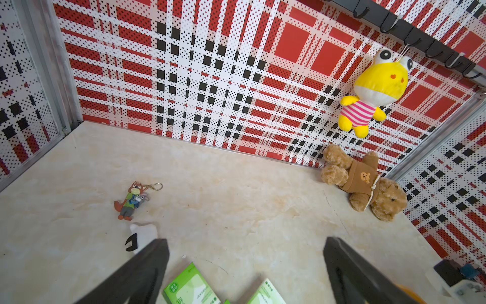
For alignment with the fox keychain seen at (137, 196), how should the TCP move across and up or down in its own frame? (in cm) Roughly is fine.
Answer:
22 cm left; 15 cm down.
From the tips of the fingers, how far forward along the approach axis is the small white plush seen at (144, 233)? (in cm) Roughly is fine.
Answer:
About 14 cm.
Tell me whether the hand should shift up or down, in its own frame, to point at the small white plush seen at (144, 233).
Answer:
Down.
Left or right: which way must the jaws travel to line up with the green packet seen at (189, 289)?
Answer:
Left.
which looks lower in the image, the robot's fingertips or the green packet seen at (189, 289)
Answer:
The green packet seen at (189, 289).
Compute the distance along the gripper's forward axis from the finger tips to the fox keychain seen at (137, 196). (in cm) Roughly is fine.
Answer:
About 21 cm.
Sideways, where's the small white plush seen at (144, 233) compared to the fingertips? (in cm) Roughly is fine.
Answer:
18 cm left.
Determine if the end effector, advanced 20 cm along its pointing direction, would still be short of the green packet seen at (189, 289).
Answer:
No.
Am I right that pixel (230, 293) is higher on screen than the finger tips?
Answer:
No.
